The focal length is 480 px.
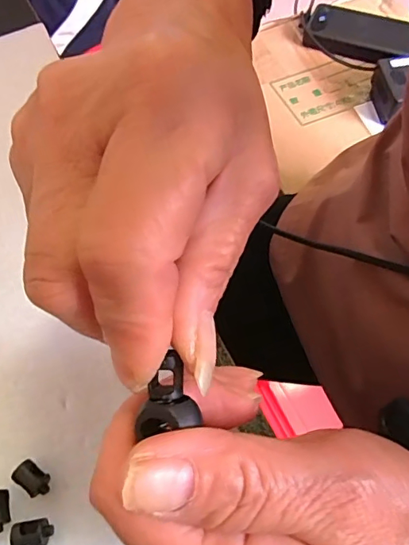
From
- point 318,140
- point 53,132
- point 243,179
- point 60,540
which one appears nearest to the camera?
point 53,132

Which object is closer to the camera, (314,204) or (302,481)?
(302,481)

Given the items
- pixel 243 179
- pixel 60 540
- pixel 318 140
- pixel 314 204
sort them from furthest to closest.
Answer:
pixel 318 140 → pixel 314 204 → pixel 60 540 → pixel 243 179

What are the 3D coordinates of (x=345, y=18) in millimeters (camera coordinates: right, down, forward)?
(202, -366, 691)

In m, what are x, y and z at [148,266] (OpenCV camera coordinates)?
(-0.012, -0.001, 0.104)

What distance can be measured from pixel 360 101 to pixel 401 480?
61.6 centimetres

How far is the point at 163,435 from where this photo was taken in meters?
0.119

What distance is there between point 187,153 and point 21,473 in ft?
0.491

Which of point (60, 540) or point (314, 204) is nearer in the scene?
point (60, 540)

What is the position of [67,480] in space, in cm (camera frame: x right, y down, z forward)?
(-5.5, 8.3, 19.6)

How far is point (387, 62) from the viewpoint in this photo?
0.612 metres

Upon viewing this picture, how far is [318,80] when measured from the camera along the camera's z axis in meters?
0.671

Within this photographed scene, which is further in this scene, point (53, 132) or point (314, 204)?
point (314, 204)

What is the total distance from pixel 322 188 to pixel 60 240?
15.00 inches

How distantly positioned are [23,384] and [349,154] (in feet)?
1.176

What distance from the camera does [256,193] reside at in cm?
13.8

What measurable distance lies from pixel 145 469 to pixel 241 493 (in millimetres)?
24

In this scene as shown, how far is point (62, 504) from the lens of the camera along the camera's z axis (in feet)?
0.625

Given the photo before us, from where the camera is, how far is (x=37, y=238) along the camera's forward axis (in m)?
0.113

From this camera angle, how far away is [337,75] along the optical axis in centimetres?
67.5

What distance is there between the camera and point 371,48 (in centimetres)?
67.4

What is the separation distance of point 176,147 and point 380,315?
252 mm

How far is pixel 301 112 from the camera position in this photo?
643 mm
